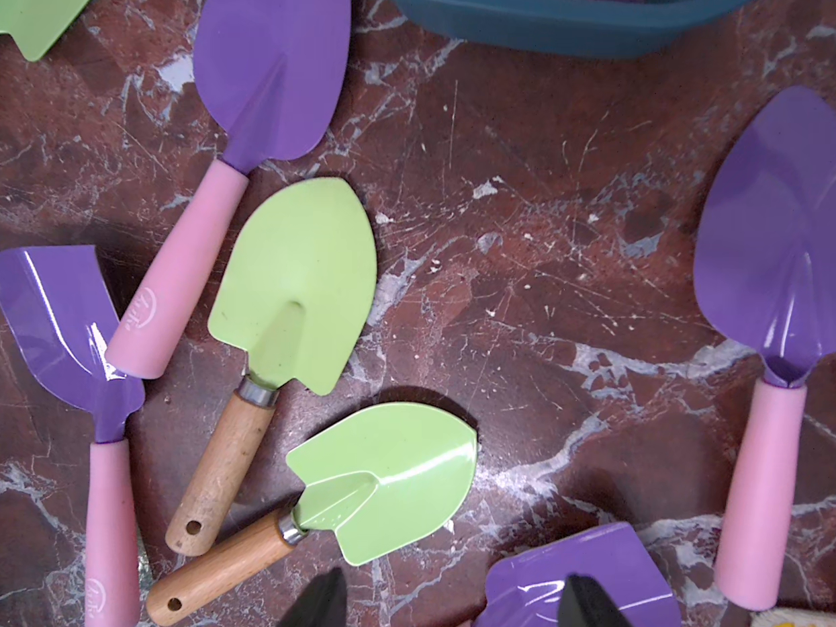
Turn the photo upside down with a half-turn. Is the glossy purple shovel at [45, 280] then to the left or right of the green shovel at [386, 468]?
Right.

Asked to hand over the left-hand one of the two as seen in the picture, which would you give, the purple-bladed small shovel at [270, 56] or the glossy purple shovel at [45, 280]?
The glossy purple shovel.

Turned upside down, would this picture show the purple-bladed small shovel at [270, 56] on the gripper's right?
Yes.

